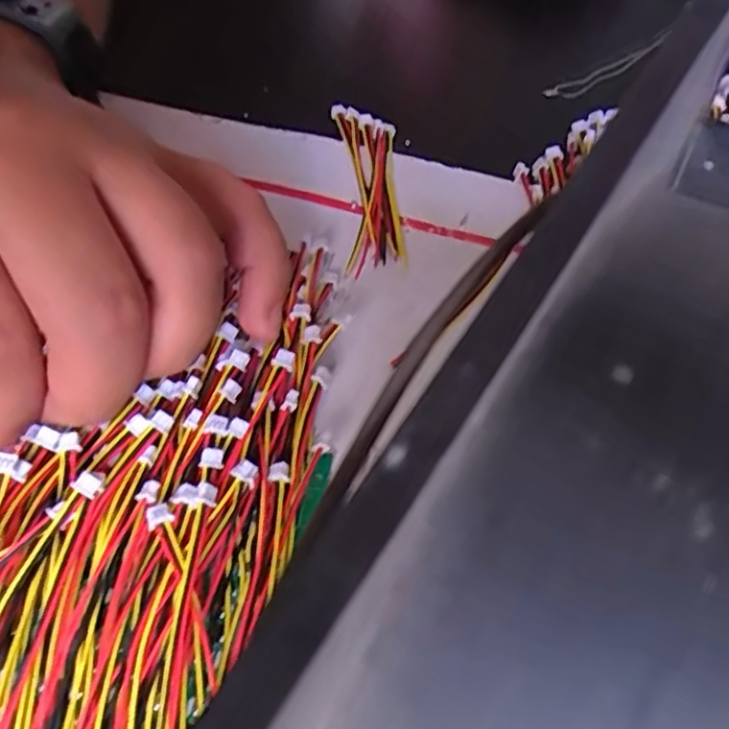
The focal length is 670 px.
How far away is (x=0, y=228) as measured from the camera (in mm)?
140

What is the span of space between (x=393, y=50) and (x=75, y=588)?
48.0 cm

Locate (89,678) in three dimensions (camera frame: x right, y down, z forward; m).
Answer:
(-0.058, 0.066, 0.142)

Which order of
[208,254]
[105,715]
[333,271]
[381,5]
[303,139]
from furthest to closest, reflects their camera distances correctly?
[381,5] → [303,139] → [333,271] → [208,254] → [105,715]

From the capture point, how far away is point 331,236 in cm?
21.5

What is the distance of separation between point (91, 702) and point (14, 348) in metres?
0.075

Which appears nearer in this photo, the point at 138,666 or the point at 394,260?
the point at 138,666

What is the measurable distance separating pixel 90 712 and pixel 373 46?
0.511 metres

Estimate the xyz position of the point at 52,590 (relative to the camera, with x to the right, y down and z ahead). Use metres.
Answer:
(-0.070, 0.051, 0.151)

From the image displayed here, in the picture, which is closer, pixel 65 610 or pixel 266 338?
pixel 65 610

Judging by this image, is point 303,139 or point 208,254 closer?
point 208,254

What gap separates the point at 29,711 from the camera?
14.0 cm

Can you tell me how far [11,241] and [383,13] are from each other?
0.435 meters

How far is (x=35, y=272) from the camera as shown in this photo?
0.140 meters

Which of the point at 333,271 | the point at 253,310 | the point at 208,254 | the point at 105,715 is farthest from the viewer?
the point at 333,271

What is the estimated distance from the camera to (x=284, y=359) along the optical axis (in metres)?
0.173

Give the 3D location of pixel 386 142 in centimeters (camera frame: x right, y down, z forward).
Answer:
(0.8, -7.9, 24.0)

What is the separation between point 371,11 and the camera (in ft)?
1.655

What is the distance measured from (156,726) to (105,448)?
0.065 meters

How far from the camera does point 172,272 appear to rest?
6.12 inches

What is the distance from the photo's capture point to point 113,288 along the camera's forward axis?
143 millimetres

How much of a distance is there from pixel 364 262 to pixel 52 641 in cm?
13.2

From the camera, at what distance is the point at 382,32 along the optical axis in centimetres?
51.3
